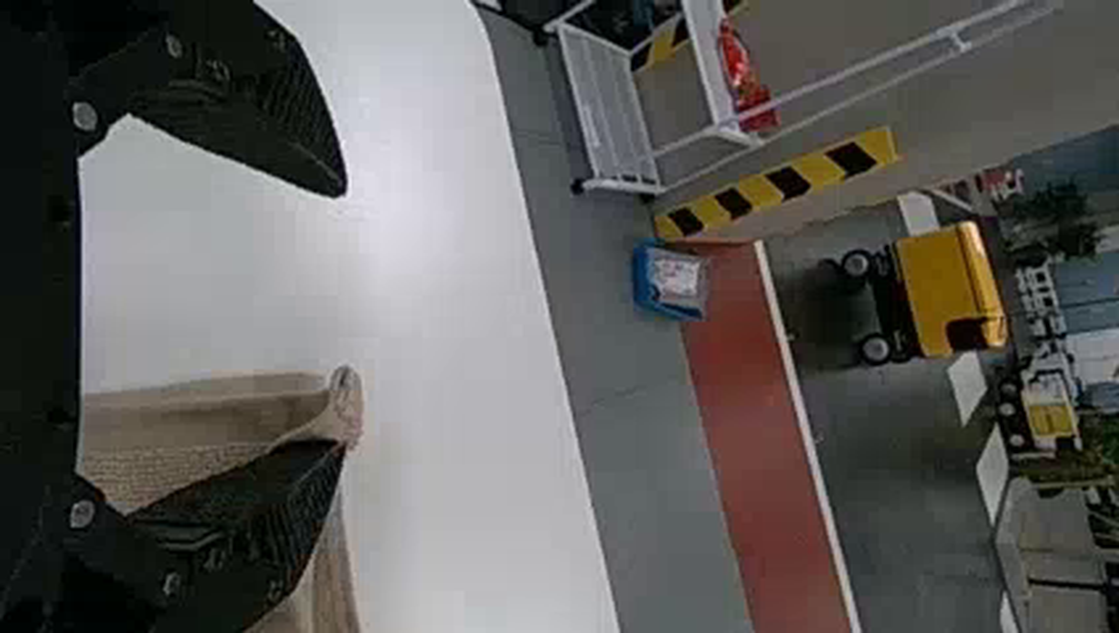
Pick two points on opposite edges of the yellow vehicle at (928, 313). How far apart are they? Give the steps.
Real size ≈ 69.1 cm
Opposite edges: (912, 239), (937, 355)
Size in pixels = √((937 - 912)² + (355 - 239)²) = 119 px
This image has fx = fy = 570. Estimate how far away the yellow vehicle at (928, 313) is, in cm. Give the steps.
Distance from the camera = focal length × real size / size in pixels = 570 × 69.1 / 119 = 331.0 cm
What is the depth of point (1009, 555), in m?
5.086
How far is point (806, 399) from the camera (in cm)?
283.8
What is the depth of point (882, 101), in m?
1.559
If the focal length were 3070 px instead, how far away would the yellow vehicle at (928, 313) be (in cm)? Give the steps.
Distance from the camera = focal length × real size / size in pixels = 3070 × 69.1 / 119 = 1782.7 cm
